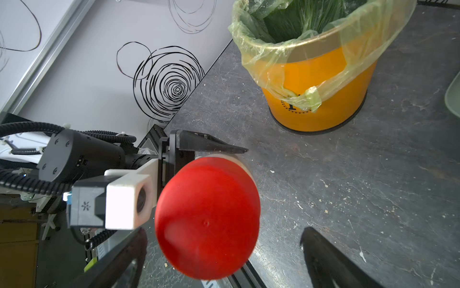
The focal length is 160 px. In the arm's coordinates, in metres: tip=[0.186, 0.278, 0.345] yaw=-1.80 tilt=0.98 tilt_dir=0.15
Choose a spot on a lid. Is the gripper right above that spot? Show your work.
Lid: at (206, 224)
Going straight down, the gripper lands at: (226, 235)
Offset right in the image ~ -0.006 m
Offset up in the image ~ 0.006 m
Image right, in the arm's axes = (cos(yaw), sin(yaw)) = (cos(-1.80), sin(-1.80)) = (-0.227, -0.974)
Image up, in the arm's axes = (-sin(yaw), cos(yaw)) = (0.974, -0.227)
Move = offset right * image right + offset up * image up = -0.006 * (-0.227, -0.974) + 0.006 * (0.974, -0.227) = (0.007, 0.004) m
Goal = tip + move = (0.186, 0.278) + (0.007, 0.004) = (0.193, 0.282) m
Distance to move = sqrt(0.007**2 + 0.004**2) = 0.008 m
Lined up (within 0.02 m)? 0.008 < 0.02, so yes
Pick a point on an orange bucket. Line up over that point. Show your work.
Orange bucket: at (316, 87)
Going straight down, the gripper lands at: (226, 235)
Offset right in the image ~ 0.079 m
Offset up in the image ~ 0.178 m
Image right, in the arm's axes = (cos(yaw), sin(yaw)) = (cos(-1.80), sin(-1.80)) = (-0.227, -0.974)
Image up, in the arm's axes = (-sin(yaw), cos(yaw)) = (0.974, -0.227)
Move = offset right * image right + offset up * image up = 0.079 * (-0.227, -0.974) + 0.178 * (0.974, -0.227) = (0.155, -0.117) m
Goal = tip + move = (0.186, 0.278) + (0.155, -0.117) = (0.341, 0.161) m
Distance to move = sqrt(0.155**2 + (-0.117)**2) = 0.194 m
Lined up before the move (within 0.02 m)? 0.194 >= 0.02, so no
